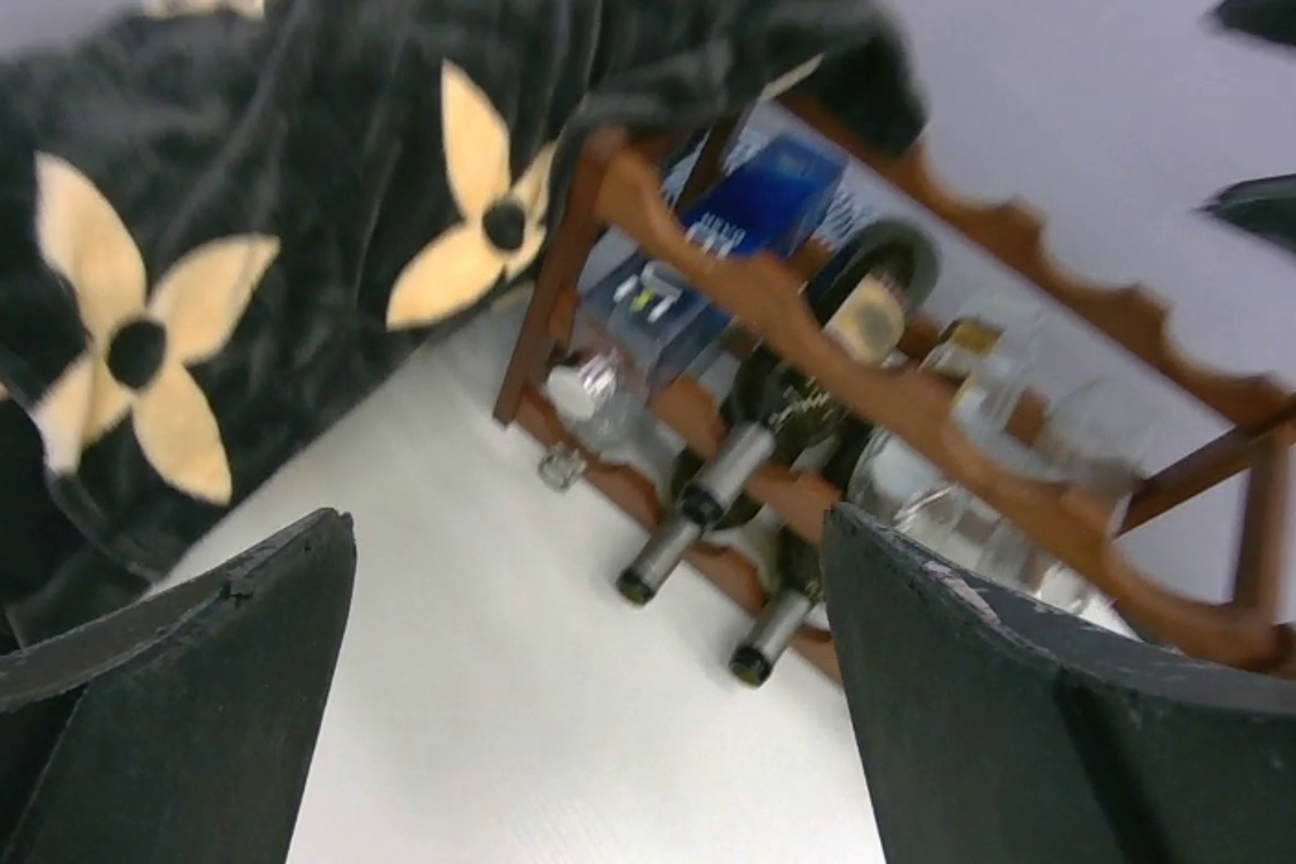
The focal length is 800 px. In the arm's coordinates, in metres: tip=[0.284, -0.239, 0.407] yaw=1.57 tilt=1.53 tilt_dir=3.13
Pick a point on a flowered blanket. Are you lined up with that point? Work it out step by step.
Flowered blanket: pixel (150, 228)
Spot straight below the gripper: (408, 856)
Error right in the picture ≈ -0.164 m
Error up in the picture ≈ 0.214 m
Picture right, in the arm's axes = (cos(yaw), sin(yaw)) = (cos(1.57), sin(1.57)) = (0.001, 1.000)
Picture up, in the arm's axes = (-sin(yaw), cos(yaw)) = (-1.000, 0.001)
Move = error right × picture right + error up × picture up = -0.164 × (0.001, 1.000) + 0.214 × (-1.000, 0.001) = (-0.214, -0.164) m
Goal = tip + move = (0.284, -0.239) + (-0.214, -0.164) = (0.070, -0.403) m
Length of the move = √((-0.214)² + (-0.164)²) = 0.270 m
Lined up (within 0.02 m)? 0.270 ≥ 0.02, so no
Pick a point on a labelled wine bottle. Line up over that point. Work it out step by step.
Labelled wine bottle: pixel (868, 290)
Spot straight below the gripper: (408, 856)
Error right in the picture ≈ 0.245 m
Error up in the picture ≈ 0.316 m
Picture right, in the arm's axes = (cos(yaw), sin(yaw)) = (cos(1.57), sin(1.57)) = (0.001, 1.000)
Picture up, in the arm's axes = (-sin(yaw), cos(yaw)) = (-1.000, 0.001)
Move = error right × picture right + error up × picture up = 0.245 × (0.001, 1.000) + 0.316 × (-1.000, 0.001) = (-0.316, 0.245) m
Goal = tip + move = (0.284, -0.239) + (-0.316, 0.245) = (-0.032, 0.006) m
Length of the move = √((-0.316)² + 0.245²) = 0.400 m
Lined up already (within 0.02 m)? 0.400 ≥ 0.02, so no
